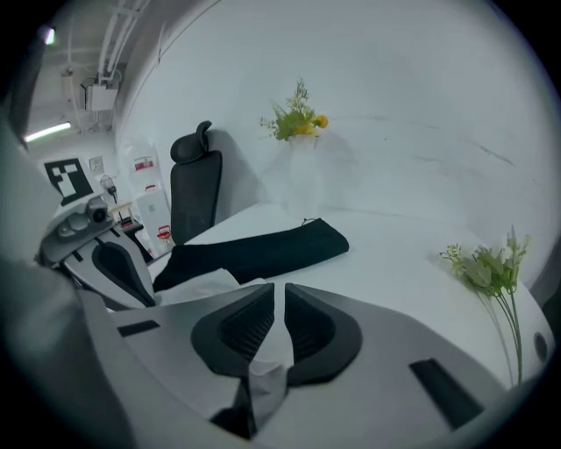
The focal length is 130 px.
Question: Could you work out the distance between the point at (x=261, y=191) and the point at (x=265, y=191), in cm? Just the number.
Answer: 1.6

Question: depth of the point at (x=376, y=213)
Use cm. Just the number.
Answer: 38.3

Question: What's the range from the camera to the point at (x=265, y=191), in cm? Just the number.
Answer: 49.8

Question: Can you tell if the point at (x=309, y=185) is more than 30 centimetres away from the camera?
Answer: yes

